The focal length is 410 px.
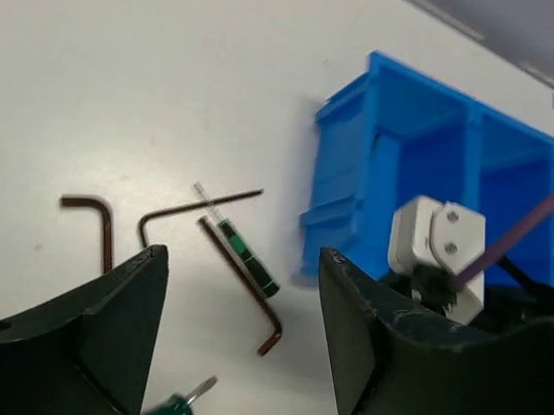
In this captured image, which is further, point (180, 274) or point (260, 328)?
point (260, 328)

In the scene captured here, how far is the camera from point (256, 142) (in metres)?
0.474

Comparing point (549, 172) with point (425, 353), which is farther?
point (549, 172)

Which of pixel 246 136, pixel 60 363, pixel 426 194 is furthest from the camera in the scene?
pixel 426 194

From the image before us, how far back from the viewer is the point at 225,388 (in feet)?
1.356

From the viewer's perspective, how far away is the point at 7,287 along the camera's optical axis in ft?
1.127

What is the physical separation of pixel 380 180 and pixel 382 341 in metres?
0.487

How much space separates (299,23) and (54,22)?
29.2cm

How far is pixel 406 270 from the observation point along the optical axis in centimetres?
22.5

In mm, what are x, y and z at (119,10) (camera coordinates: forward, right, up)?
(427, -170, 213)

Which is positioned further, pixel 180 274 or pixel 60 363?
pixel 180 274

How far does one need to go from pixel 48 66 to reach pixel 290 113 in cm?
26.9

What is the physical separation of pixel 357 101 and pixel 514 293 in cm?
24.9

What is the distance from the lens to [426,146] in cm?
52.8

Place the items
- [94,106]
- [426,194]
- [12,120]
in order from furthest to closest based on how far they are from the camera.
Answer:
[426,194] → [94,106] → [12,120]

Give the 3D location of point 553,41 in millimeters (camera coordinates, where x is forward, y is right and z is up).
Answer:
(698, 464, 279)

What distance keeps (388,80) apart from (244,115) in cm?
16.7

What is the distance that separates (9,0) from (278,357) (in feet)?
1.503

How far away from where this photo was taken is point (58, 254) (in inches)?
14.37

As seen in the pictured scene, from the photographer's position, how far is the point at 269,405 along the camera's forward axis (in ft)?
1.415

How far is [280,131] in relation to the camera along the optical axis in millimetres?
490

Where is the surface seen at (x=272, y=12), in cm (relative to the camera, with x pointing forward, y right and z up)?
(51.3, -0.5, 24.8)

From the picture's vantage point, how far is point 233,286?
43.5cm
